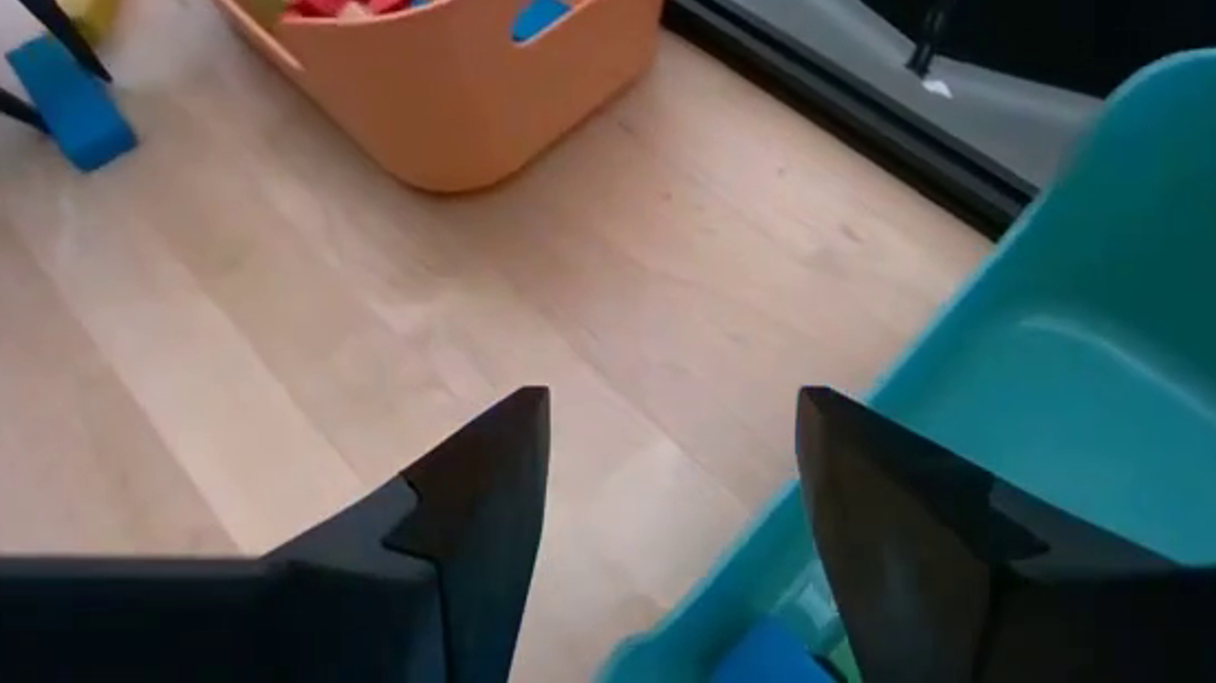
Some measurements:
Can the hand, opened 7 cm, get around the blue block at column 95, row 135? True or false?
true
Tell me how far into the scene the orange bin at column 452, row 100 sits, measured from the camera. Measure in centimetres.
Around 26.0 cm.
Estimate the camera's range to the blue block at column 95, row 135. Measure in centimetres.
That's 33.9 cm.
